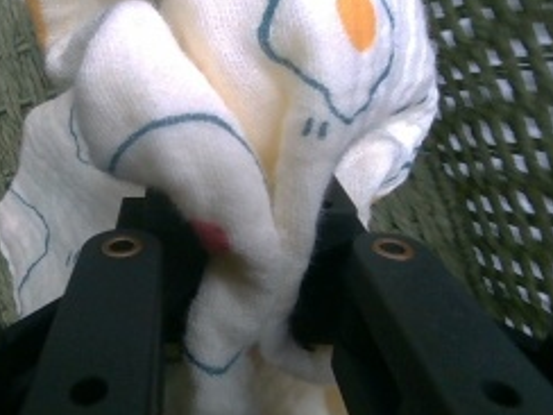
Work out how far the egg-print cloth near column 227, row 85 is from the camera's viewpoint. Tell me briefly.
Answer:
84 millimetres from the camera.
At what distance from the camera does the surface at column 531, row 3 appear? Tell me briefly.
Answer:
Its depth is about 160 millimetres.
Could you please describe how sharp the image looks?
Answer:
The image looks rather soft and slightly blurry, with little fine detail.
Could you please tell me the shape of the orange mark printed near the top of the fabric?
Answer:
The orange mark is a rounded oval.
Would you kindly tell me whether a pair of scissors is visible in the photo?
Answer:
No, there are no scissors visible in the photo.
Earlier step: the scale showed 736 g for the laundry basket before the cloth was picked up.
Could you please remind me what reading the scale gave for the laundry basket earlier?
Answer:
It read 736 g.
